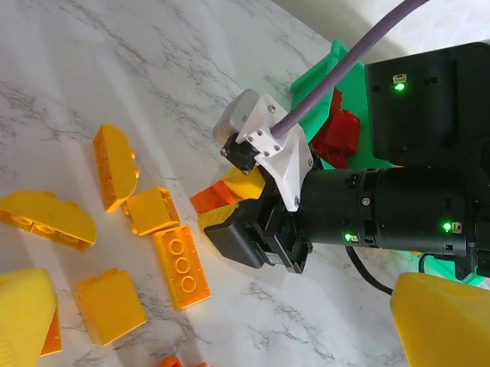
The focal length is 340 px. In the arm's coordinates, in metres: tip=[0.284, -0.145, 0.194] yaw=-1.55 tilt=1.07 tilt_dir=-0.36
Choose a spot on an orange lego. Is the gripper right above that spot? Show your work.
Orange lego: at (219, 195)
Going straight down, the gripper lands at: (87, 314)
Offset right in the image ≈ 0.103 m
Offset up in the image ≈ 0.110 m
Image right, in the arm's axes = (cos(yaw), sin(yaw)) = (cos(-1.55), sin(-1.55)) = (0.021, -1.000)
Image up, in the arm's axes = (-sin(yaw), cos(yaw)) = (1.000, 0.021)
Move = offset right × image right + offset up × image up = 0.103 × (0.021, -1.000) + 0.110 × (1.000, 0.021) = (0.112, -0.101) m
Goal = tip + move = (0.284, -0.145) + (0.112, -0.101) = (0.396, -0.246) m
Length of the move = √(0.112² + (-0.101)²) = 0.151 m
Lined up (within 0.02 m)? 0.151 ≥ 0.02, so no
